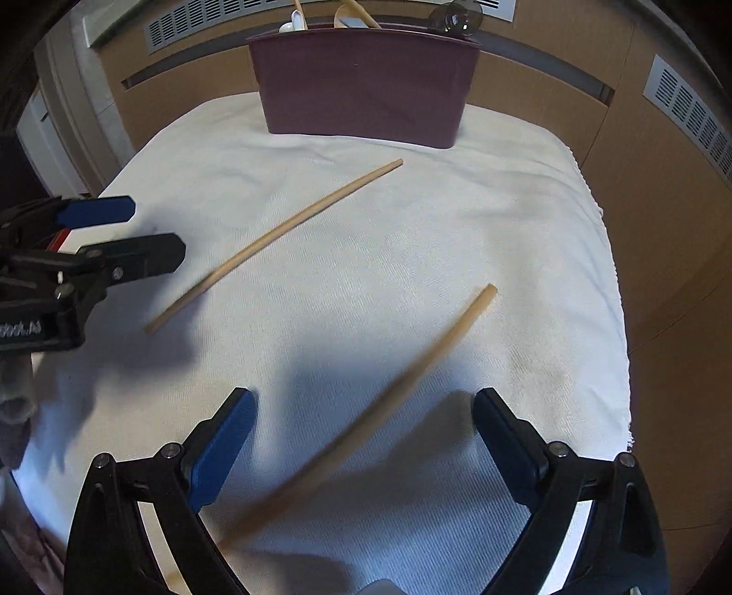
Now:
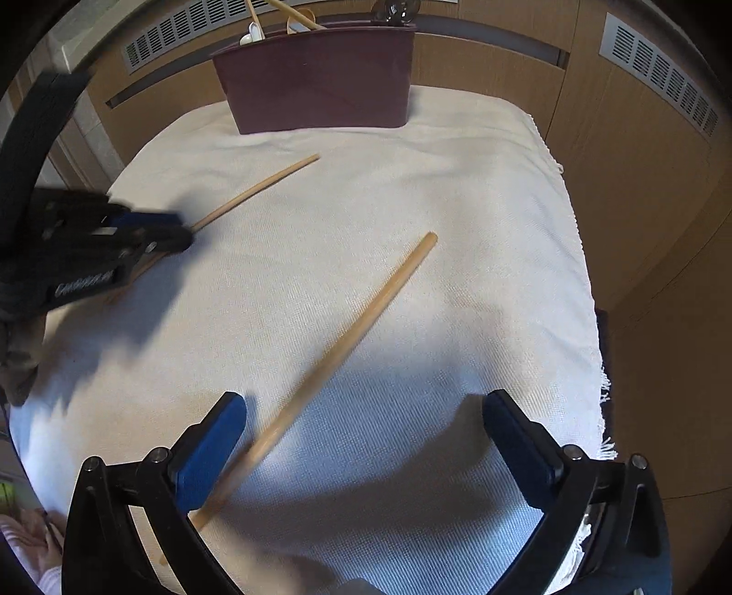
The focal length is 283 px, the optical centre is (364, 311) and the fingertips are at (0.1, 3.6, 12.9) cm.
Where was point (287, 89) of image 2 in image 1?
[331, 90]
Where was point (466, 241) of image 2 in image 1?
[525, 296]
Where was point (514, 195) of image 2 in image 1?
[569, 246]
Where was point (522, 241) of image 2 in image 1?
[576, 300]
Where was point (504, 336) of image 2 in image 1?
[557, 399]
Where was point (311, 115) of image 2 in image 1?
[354, 122]
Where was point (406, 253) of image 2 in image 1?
[465, 304]
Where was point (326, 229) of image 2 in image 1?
[377, 264]
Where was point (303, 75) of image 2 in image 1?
[351, 78]
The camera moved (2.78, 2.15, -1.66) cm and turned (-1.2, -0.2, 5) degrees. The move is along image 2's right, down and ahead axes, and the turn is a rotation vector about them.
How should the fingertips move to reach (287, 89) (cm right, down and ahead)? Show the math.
Same point in image 1: (331, 90)
Lens distortion: too large to triangulate
Depth ≈ 19.1 cm
Right of the camera ≈ -7.0 cm
Down from the camera ≈ -20.2 cm
Offset = (right, down, depth) - fingertips = (-7.0, -20.2, 19.1) - (0.1, 3.6, 12.9) = (-7.1, -23.8, 6.2) cm
Between the fingers? no
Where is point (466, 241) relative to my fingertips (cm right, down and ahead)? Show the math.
Same point in image 1: (525, 296)
Lens distortion: too large to triangulate
Depth ≈ 14.8 cm
Right of the camera ≈ 5.7 cm
Down from the camera ≈ -3.9 cm
Offset = (right, down, depth) - fingertips = (5.7, -3.9, 14.8) - (0.1, 3.6, 12.9) = (5.6, -7.5, 1.9) cm
Between the fingers? no
